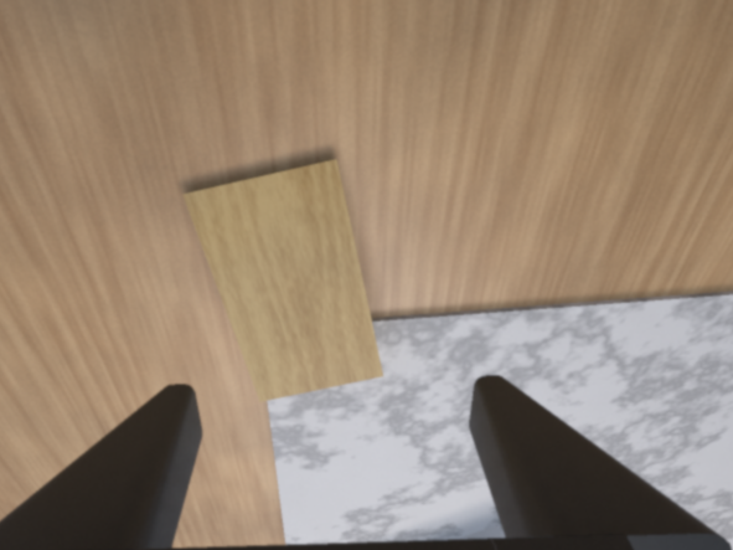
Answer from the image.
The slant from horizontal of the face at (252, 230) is 13°.
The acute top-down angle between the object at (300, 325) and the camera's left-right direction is 81°.
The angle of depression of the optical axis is 48°.
